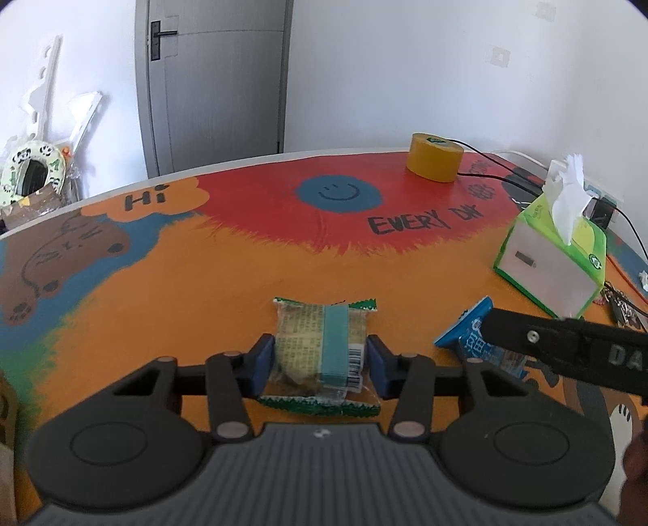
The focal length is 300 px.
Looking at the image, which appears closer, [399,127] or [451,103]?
[451,103]

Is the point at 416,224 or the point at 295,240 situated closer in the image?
the point at 295,240

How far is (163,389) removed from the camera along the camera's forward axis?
7.4cm

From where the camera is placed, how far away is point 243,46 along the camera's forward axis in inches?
50.87

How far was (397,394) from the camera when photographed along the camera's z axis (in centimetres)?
10.0

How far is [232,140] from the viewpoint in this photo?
64.78 inches

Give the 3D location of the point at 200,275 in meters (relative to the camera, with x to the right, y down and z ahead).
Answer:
(-0.088, 0.004, 0.208)

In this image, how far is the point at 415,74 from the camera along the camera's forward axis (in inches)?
30.58

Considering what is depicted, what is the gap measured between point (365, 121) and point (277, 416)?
1161 millimetres

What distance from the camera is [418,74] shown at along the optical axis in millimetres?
767

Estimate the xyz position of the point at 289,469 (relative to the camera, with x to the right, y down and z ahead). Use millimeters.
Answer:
(-6, 38, 48)

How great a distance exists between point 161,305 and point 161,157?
1.66m

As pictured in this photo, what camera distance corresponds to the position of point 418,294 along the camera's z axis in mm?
213

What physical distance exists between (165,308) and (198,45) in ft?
5.44

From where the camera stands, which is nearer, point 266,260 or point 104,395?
point 104,395

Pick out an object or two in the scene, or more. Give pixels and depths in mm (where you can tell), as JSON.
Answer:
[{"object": "blue snack packet", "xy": [465, 335], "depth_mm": 162}, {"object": "painted table", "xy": [162, 283], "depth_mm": 199}, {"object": "green-edged clear snack packet", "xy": [308, 344]}, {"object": "yellow tape roll", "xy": [433, 155], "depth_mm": 370}]

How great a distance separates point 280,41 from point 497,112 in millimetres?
1382

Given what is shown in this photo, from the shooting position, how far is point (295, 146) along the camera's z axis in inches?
65.49
